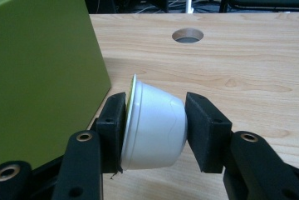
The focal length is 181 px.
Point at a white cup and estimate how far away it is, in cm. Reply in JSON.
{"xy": [150, 127], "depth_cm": 7.9}
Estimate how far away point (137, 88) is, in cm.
8.6
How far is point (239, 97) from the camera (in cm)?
19.2
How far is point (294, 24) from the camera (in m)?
0.273
